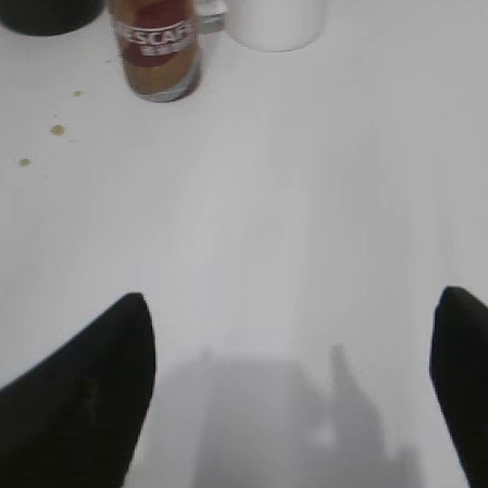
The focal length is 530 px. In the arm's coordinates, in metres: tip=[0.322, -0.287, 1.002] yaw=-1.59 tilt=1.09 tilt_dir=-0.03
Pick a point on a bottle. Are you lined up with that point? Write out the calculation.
Bottle: pixel (153, 11)
Spot straight below the gripper: (285, 486)
Gap right in the image ≈ -0.083 m
Gap up in the image ≈ 0.253 m
Image right, in the arm's axes = (cos(yaw), sin(yaw)) = (cos(-1.59), sin(-1.59)) = (-0.019, -1.000)
Image up, in the arm's axes = (-sin(yaw), cos(yaw)) = (1.000, -0.019)
Move = gap right × image right + gap up × image up = -0.083 × (-0.019, -1.000) + 0.253 × (1.000, -0.019) = (0.255, 0.078) m
New position = tip + move = (0.322, -0.287) + (0.255, 0.078) = (0.577, -0.209) m
Length of the move = √(0.255² + 0.078²) = 0.267 m
Lined up (within 0.02 m)? 0.267 ≥ 0.02, so no
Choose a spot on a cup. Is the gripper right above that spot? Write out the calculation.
Cup: pixel (274, 14)
Spot straight below the gripper: (285, 486)
Gap right in the image ≈ -0.009 m
Gap up in the image ≈ 0.309 m
Image right, in the arm's axes = (cos(yaw), sin(yaw)) = (cos(-1.59), sin(-1.59)) = (-0.019, -1.000)
Image up, in the arm's axes = (-sin(yaw), cos(yaw)) = (1.000, -0.019)
Move = gap right × image right + gap up × image up = -0.009 × (-0.019, -1.000) + 0.309 × (1.000, -0.019) = (0.309, 0.003) m
New position = tip + move = (0.322, -0.287) + (0.309, 0.003) = (0.631, -0.284) m
Length of the move = √(0.309² + 0.003²) = 0.309 m
Lined up (within 0.02 m)? 0.309 ≥ 0.02, so no
